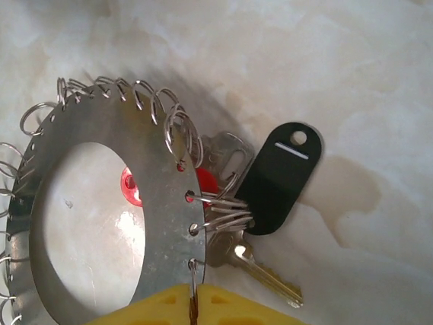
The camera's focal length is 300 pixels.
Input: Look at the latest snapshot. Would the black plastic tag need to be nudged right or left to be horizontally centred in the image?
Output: Left
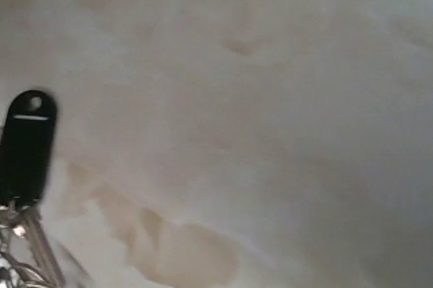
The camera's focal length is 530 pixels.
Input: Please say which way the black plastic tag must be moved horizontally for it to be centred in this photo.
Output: Right
